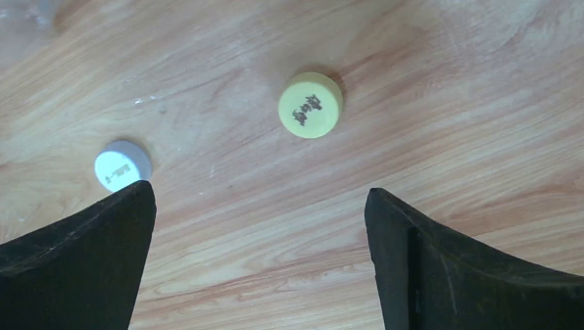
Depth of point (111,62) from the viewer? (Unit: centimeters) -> 21.5 centimeters
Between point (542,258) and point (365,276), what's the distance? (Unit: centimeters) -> 9.2 centimeters
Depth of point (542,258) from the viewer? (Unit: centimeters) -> 22.3 centimeters
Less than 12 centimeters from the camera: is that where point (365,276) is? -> No
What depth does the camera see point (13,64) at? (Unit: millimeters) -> 227 millimeters
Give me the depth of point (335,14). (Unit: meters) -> 0.183 meters
